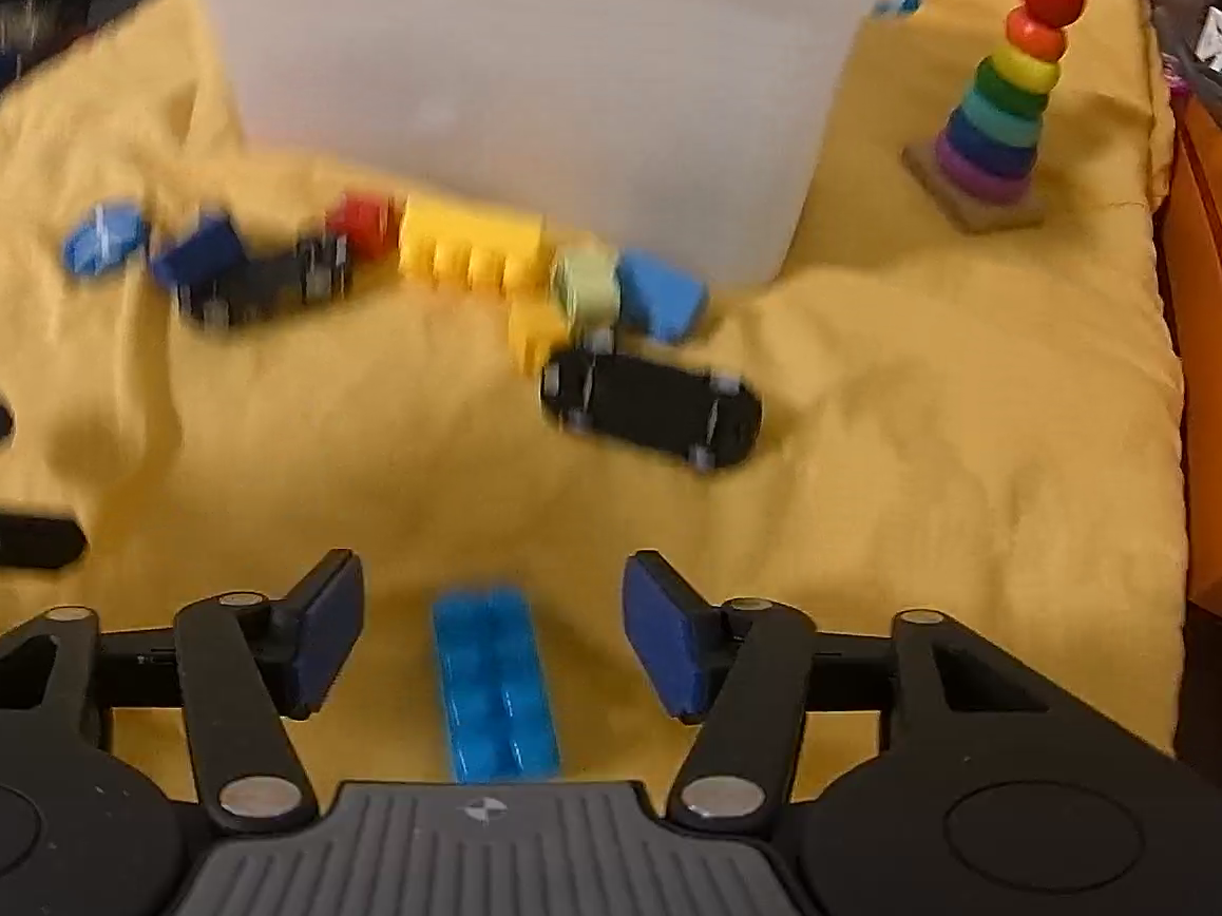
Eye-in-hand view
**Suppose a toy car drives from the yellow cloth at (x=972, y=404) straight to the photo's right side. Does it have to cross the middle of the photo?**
no

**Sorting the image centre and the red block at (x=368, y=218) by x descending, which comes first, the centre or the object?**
the centre

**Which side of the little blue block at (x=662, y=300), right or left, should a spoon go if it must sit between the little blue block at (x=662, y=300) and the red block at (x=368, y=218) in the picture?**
left

